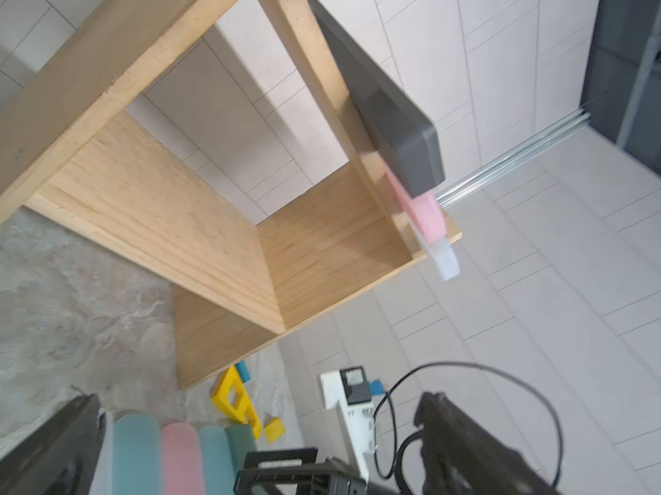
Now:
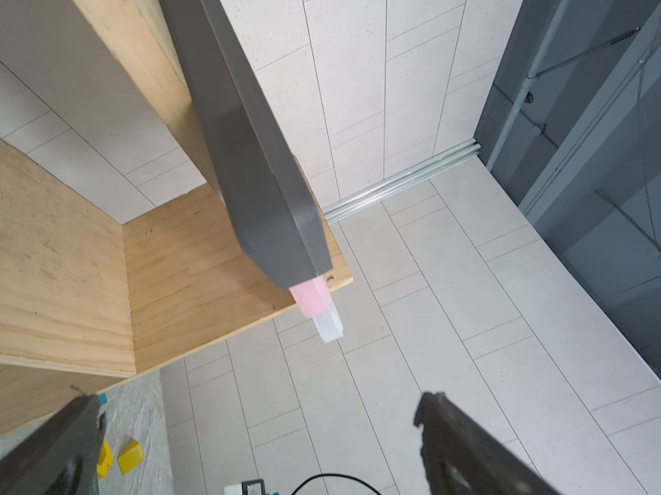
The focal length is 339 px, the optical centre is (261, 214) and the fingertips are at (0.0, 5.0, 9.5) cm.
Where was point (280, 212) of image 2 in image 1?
[413, 131]
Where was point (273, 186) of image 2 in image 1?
[408, 118]
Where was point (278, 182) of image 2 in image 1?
[409, 118]
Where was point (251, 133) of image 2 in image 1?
[389, 98]
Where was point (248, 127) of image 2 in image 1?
[387, 96]
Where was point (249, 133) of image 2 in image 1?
[388, 99]
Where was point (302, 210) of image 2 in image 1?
[426, 128]
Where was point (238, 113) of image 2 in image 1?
[379, 92]
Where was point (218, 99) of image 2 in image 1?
[365, 88]
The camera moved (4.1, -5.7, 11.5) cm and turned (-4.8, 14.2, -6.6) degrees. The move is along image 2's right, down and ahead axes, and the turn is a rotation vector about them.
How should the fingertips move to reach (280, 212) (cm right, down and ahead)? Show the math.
Same point in image 1: (413, 131)
Lens distortion: small, but non-square pixels can throw off triangulation
Depth ≈ 10.4 cm
Right of the camera = (x - centre x) * depth / focal length = (280 - 261) * 10.4 / 339 = 0.6 cm
Down from the camera = (y - centre y) * depth / focal length = (212 - 214) * 10.4 / 339 = -0.1 cm
Offset = (right, down, depth) - fingertips = (0.6, -0.1, 10.4) - (0.0, 5.0, 9.5) = (0.6, -5.1, 0.9) cm
Between the fingers? no
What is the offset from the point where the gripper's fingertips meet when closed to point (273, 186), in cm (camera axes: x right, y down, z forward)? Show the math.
Same point in image 1: (408, 118)
Lens distortion: small, but non-square pixels can throw off triangulation
Depth ≈ 10.8 cm
Right of the camera = (x - centre x) * depth / focal length = (273 - 261) * 10.8 / 339 = 0.4 cm
Down from the camera = (y - centre y) * depth / focal length = (186 - 214) * 10.8 / 339 = -0.9 cm
Offset = (right, down, depth) - fingertips = (0.4, -0.9, 10.8) - (0.0, 5.0, 9.5) = (0.4, -5.9, 1.3) cm
Between the fingers? no
